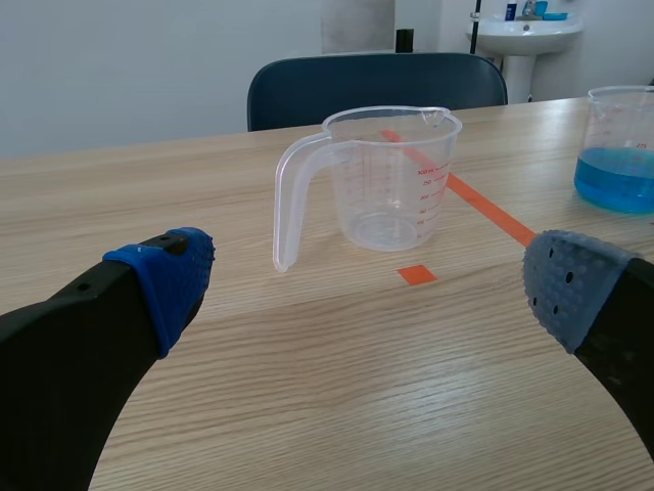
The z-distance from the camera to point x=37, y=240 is 33 centimeters.
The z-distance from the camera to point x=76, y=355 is 7 centimeters.
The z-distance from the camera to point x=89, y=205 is 39 centimeters.
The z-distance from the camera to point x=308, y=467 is 16 centimeters.
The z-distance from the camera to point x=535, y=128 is 55 centimeters.
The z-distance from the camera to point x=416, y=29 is 168 centimeters.
